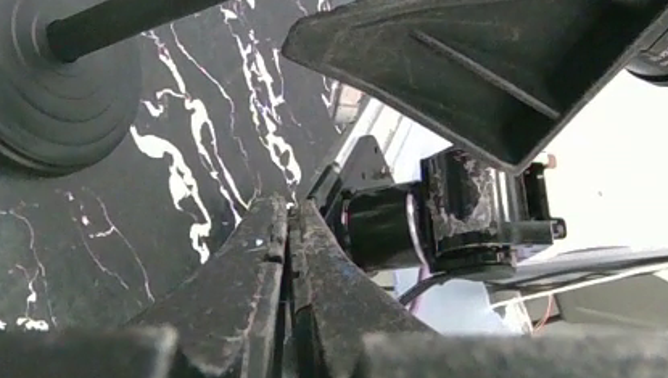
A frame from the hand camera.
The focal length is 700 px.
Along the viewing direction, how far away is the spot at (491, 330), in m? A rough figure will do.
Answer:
0.81m
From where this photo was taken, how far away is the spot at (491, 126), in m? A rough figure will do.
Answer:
0.21m
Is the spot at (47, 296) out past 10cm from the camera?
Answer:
Yes
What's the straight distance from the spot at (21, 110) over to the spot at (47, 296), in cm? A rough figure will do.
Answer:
8cm
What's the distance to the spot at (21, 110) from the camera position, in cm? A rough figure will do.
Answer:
28cm
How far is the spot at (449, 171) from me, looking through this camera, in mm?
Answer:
462mm
